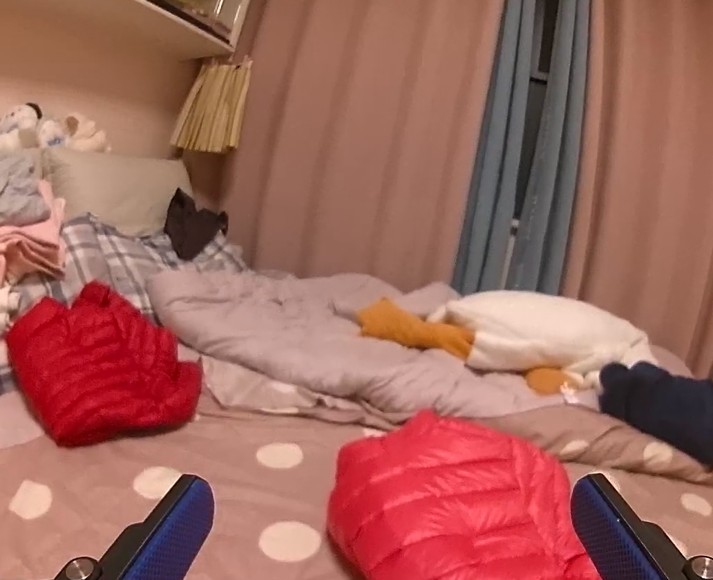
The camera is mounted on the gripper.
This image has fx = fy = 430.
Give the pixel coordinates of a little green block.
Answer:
I can't answer that: there isn't a little green block in the photo.
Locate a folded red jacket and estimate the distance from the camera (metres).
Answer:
x=98, y=365, 0.566m
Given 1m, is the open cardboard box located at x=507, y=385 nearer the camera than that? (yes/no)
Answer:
There isn't an open cardboard box in this view.
